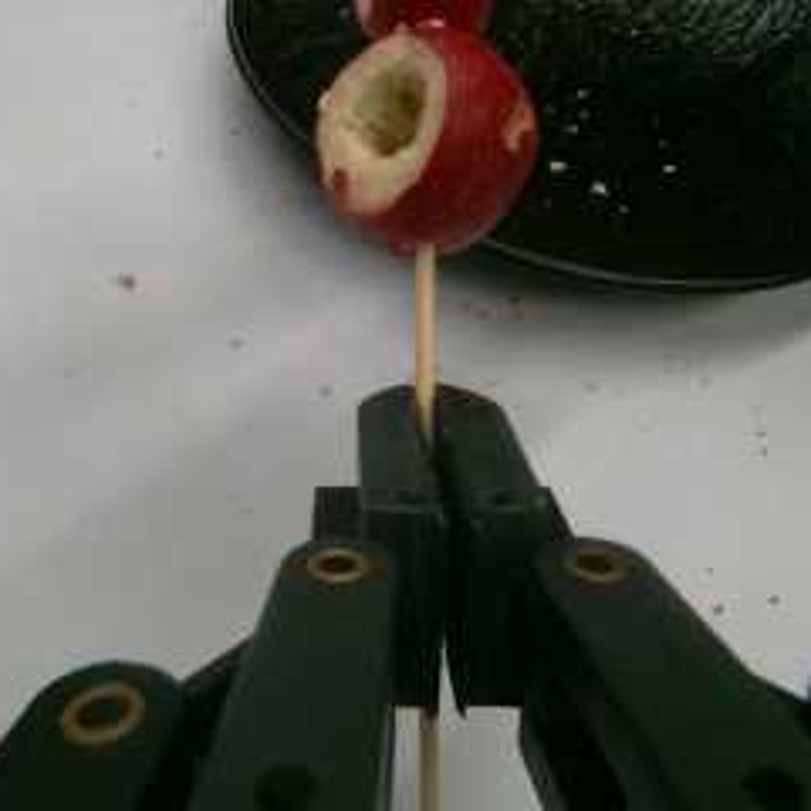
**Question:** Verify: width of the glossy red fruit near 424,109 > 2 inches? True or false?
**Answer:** false

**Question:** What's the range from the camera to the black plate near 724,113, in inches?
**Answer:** 9.1 inches.

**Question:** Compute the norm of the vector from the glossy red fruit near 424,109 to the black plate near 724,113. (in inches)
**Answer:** approx 7.4 inches

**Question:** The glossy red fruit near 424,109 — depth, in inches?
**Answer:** 3.5 inches from the camera.

